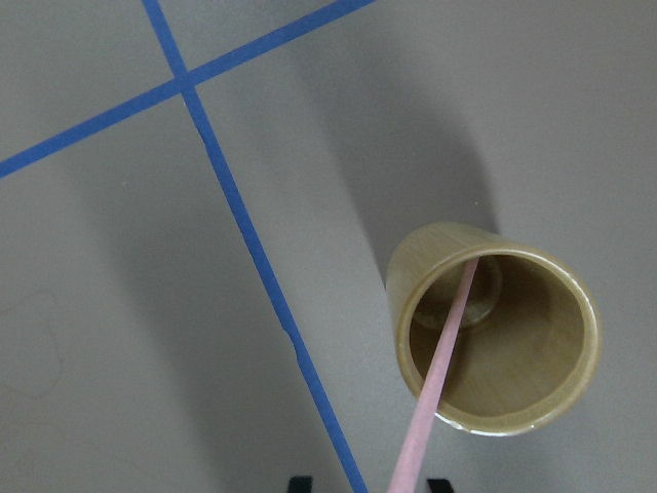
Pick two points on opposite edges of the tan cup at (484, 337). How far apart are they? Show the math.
Physical span ≈ 8.1 cm
Edge pixels: (452, 427), (518, 244)
Span in the image = sqrt((518 - 452)^2 + (427 - 244)^2) = 195 px
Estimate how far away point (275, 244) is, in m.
0.33
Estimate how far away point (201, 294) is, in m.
0.34
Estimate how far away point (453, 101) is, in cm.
30.5
